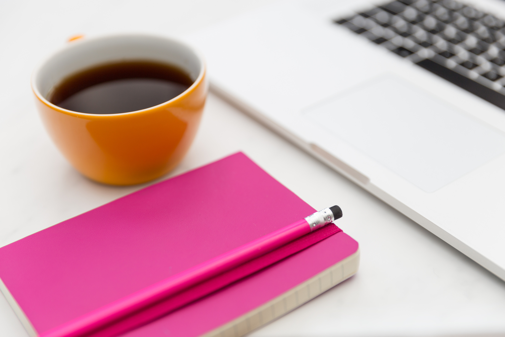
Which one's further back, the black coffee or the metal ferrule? the black coffee
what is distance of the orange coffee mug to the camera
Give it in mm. 355 mm
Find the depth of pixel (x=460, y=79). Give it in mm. 440 mm
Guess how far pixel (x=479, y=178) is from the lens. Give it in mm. 372 mm
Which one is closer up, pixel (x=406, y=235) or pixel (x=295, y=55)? pixel (x=406, y=235)
